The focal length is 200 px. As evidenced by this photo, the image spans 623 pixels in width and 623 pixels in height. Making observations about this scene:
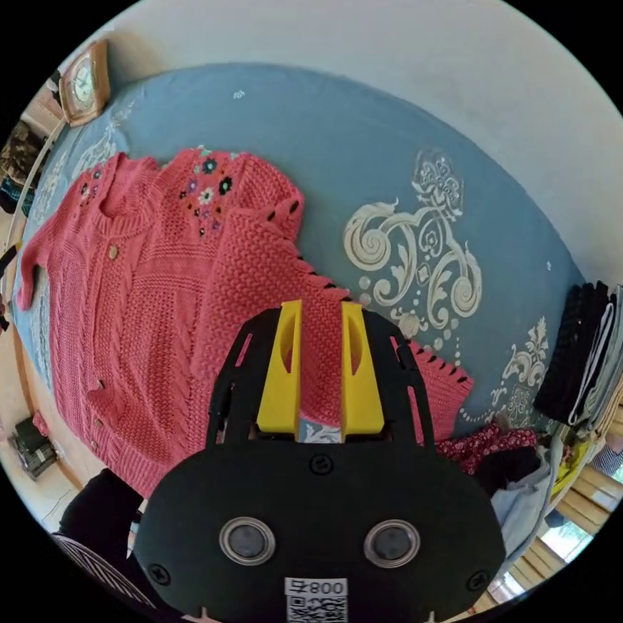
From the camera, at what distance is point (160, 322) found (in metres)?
0.211

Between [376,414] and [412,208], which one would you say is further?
[412,208]

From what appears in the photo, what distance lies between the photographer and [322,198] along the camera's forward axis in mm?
226

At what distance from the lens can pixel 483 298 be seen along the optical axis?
0.792ft

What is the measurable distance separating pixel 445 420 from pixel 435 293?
19.6cm

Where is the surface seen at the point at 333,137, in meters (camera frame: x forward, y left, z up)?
(0.220, -0.028, 0.249)

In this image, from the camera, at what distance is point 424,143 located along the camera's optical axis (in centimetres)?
22.4

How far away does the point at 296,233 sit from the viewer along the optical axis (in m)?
0.221

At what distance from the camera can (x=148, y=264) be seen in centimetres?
20.2

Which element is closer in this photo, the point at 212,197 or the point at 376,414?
the point at 376,414

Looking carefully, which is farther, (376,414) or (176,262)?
(176,262)

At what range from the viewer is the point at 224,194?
0.204 m

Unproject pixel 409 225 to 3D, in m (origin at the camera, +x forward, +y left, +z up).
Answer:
(0.231, -0.130, 0.114)

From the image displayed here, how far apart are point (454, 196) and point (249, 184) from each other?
299 mm

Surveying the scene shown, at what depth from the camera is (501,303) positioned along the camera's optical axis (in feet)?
0.800

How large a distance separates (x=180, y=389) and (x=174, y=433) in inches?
3.10

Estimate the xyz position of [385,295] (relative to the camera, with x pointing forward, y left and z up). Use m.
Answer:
(0.234, -0.091, 0.020)

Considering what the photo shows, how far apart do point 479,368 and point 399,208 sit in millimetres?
282

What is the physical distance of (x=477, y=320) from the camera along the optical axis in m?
0.243

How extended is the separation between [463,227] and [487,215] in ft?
0.249

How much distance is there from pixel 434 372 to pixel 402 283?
0.411 ft
